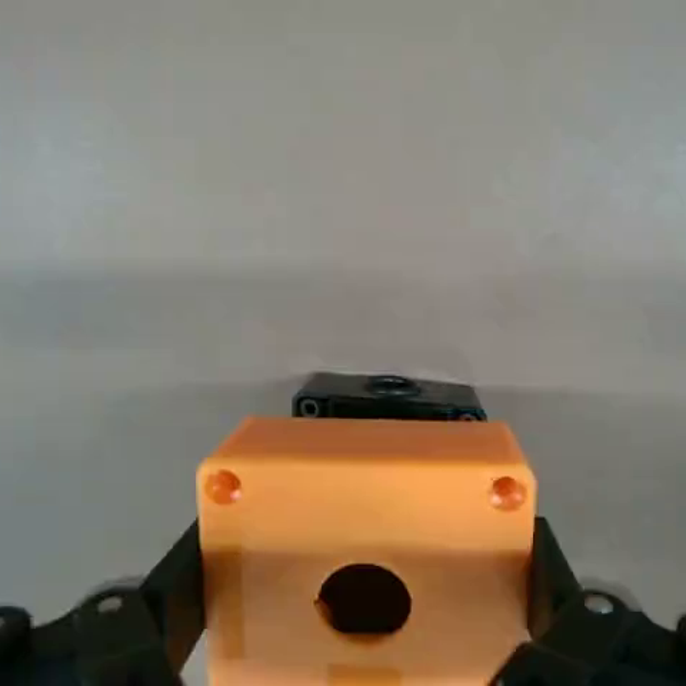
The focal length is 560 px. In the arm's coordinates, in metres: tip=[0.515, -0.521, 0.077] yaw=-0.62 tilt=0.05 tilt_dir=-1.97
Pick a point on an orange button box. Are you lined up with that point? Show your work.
Orange button box: pixel (366, 552)
Going straight down, the gripper lands at: (374, 530)
Error right in the image ≈ 0.000 m
Error up in the image ≈ 0.010 m (as if seen from straight overhead; perspective puts the point's pixel below the landing spot)
Image right, in the arm's axes = (cos(yaw), sin(yaw)) = (cos(-0.62), sin(-0.62)) = (0.814, -0.581)
Image up, in the arm's axes = (-sin(yaw), cos(yaw)) = (0.581, 0.814)
Move = error right · image right + error up · image up = 0.000 · (0.814, -0.581) + 0.010 · (0.581, 0.814) = (0.006, 0.008) m
Target = tip + move = (0.515, -0.521) + (0.006, 0.008) = (0.521, -0.513) m
Length of the move = √(0.006² + 0.008²) = 0.010 m
Lined up (within 0.02 m)? 0.010 < 0.02, so yes
